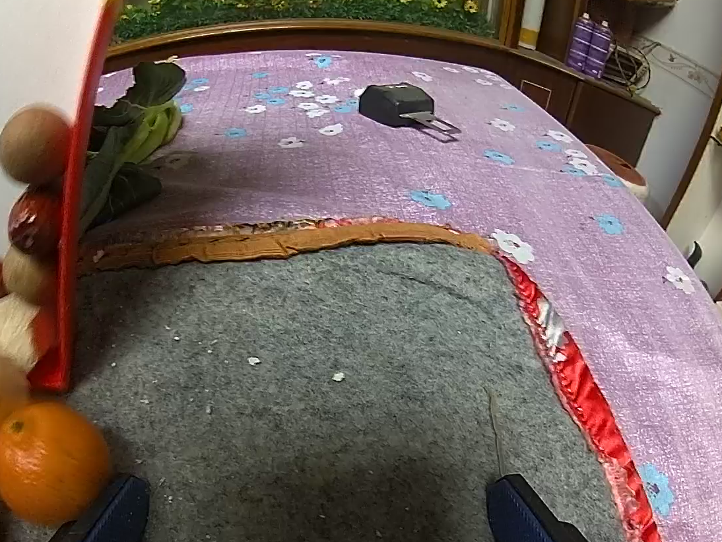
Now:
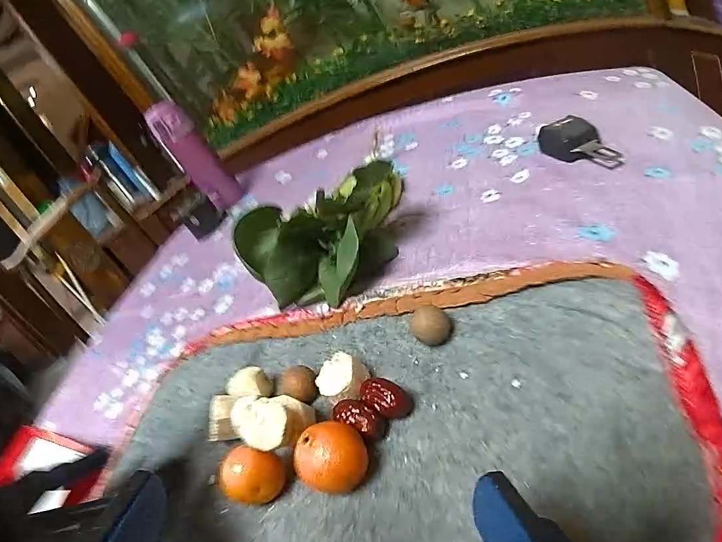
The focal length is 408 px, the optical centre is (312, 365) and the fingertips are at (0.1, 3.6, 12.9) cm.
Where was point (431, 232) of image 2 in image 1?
[210, 172]
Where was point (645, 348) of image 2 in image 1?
[517, 338]
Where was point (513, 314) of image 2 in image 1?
[325, 277]
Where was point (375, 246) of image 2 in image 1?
[133, 182]
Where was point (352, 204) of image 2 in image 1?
[118, 117]
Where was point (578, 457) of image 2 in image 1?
[447, 486]
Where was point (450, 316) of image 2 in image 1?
[231, 273]
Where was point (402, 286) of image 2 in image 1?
[164, 229]
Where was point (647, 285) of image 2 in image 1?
[510, 263]
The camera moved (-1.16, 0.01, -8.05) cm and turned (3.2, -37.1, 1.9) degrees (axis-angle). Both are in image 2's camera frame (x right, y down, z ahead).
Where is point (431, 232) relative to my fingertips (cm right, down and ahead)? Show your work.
Match in image 1: (210, 172)
Lens distortion: too large to triangulate
Depth by eye ≈ 31.3 cm
Right of the camera ≈ 9.9 cm
Down from the camera ≈ -11.0 cm
From the fingertips = (right, down, depth) − fingertips = (9.9, -11.0, 31.3) − (0.1, 3.6, 12.9) = (9.8, -14.6, 18.4) cm
If I closed now, would that point be between the fingertips? no
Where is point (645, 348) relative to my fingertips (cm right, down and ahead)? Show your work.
Match in image 1: (517, 338)
Lens distortion: too large to triangulate
Depth by eye ≈ 14.8 cm
Right of the camera ≈ 16.1 cm
Down from the camera ≈ -0.9 cm
From the fingertips = (right, down, depth) − fingertips = (16.1, -0.9, 14.8) − (0.1, 3.6, 12.9) = (16.0, -4.5, 1.9) cm
If I closed now, would that point be between the fingertips? no
